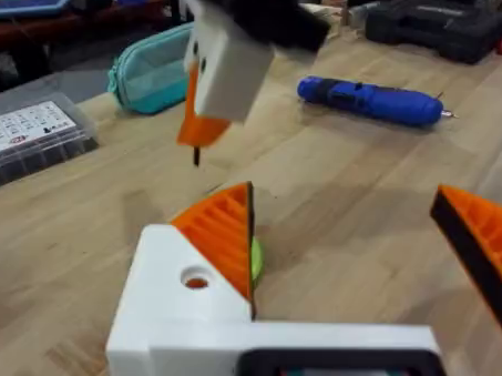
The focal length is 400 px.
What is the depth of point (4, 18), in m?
1.304
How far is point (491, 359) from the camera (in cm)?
30.5
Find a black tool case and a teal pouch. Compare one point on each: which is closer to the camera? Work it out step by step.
Black tool case: at (433, 27), depth ≈ 77.0 cm
Teal pouch: at (152, 71), depth ≈ 59.8 cm
Depths: 59.8 < 77.0
Answer: teal pouch
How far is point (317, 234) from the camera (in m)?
0.409
